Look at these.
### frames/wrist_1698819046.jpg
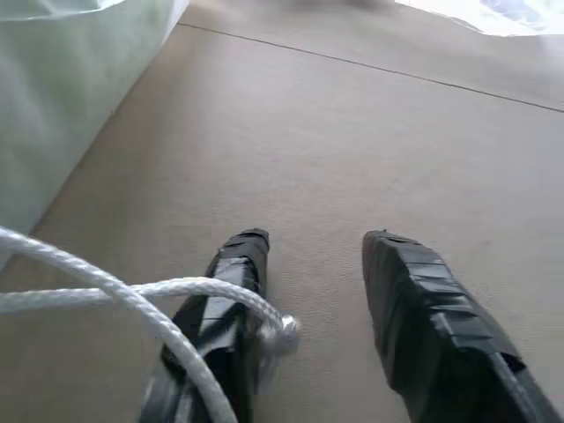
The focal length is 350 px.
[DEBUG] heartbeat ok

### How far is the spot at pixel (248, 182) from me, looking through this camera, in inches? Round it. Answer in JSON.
{"answer_in": 5}

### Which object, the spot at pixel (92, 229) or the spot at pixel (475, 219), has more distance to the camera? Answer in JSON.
{"answer": "spot at pixel (475, 219)"}

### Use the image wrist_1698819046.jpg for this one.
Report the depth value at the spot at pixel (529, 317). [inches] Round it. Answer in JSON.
{"answer_in": 4}

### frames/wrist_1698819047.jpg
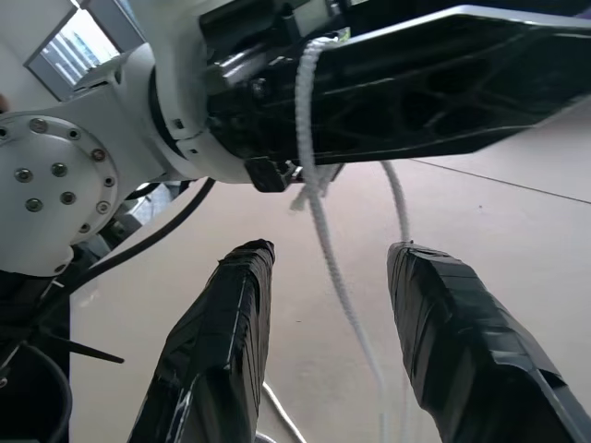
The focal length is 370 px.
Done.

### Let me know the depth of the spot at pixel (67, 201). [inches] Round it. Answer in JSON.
{"answer_in": 6}

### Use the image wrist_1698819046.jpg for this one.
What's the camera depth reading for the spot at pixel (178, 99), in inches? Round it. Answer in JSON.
{"answer_in": 6}

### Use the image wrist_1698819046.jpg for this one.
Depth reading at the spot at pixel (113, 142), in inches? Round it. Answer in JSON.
{"answer_in": 5}

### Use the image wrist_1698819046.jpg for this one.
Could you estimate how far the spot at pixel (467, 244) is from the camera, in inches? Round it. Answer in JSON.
{"answer_in": 5}

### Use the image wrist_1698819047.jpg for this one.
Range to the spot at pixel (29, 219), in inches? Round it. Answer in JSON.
{"answer_in": 5}

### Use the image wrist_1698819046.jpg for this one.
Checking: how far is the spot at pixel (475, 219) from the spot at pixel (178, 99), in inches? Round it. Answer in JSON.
{"answer_in": 5}

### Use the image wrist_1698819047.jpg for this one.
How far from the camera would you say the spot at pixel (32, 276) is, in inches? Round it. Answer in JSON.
{"answer_in": 6}

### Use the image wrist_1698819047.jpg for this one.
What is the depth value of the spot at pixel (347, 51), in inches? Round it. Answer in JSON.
{"answer_in": 3}

